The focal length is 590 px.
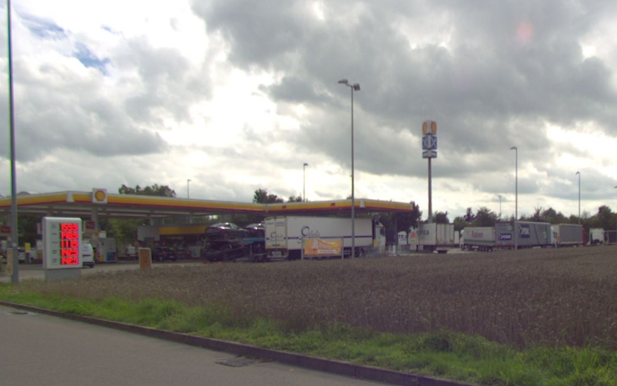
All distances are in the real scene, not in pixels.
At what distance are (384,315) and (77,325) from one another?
23.1ft

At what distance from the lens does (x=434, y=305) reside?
8800 millimetres

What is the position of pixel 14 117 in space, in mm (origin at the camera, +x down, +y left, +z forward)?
(-2696, 10962, 24740)

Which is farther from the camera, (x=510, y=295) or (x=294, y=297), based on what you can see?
(x=294, y=297)

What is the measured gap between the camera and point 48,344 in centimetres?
1044

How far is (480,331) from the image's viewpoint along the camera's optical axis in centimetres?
794

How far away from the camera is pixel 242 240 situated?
55.1m

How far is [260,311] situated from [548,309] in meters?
5.33

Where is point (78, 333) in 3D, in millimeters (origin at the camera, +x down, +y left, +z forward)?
(2582, 4243, 11702)

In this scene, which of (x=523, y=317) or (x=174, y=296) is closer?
(x=523, y=317)

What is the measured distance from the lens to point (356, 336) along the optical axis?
336 inches

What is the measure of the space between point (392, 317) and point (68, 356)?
4.82m

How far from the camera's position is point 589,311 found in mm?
7098

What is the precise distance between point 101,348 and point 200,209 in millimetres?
49539

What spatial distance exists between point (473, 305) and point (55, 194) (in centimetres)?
4759

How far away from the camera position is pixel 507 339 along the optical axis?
7.59 m

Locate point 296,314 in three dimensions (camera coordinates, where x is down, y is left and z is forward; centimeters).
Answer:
(193, 18, 967)

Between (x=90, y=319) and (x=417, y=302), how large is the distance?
735 cm

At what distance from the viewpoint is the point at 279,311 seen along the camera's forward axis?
36.5 ft

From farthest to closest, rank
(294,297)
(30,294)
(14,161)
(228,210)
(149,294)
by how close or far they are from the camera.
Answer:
(228,210) > (14,161) > (30,294) > (149,294) > (294,297)

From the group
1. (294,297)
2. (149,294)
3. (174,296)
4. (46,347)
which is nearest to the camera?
(46,347)

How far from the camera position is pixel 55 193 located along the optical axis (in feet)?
166

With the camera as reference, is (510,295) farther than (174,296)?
No
